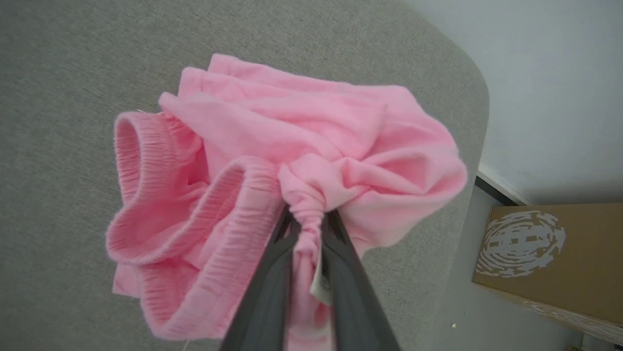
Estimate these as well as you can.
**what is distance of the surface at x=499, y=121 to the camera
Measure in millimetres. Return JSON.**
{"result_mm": 504}

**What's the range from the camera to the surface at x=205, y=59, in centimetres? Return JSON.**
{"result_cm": 18.8}

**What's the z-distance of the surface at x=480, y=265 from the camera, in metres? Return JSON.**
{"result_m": 0.653}

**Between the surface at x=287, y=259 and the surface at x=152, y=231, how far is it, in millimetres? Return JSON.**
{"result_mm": 96}

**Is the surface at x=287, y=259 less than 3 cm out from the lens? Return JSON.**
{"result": false}

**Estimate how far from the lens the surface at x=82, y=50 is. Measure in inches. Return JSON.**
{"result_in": 6.3}

